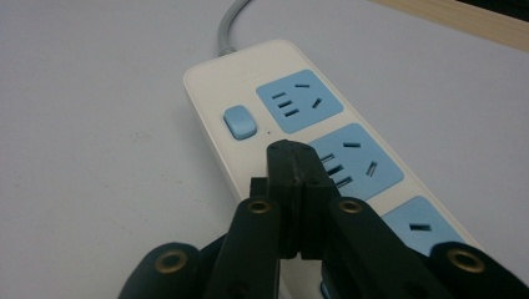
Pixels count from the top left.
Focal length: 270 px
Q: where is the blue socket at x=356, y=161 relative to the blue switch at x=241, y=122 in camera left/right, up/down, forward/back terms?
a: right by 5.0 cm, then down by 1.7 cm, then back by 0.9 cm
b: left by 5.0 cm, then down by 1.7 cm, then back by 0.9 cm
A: a
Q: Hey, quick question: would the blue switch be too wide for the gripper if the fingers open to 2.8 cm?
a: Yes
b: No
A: b
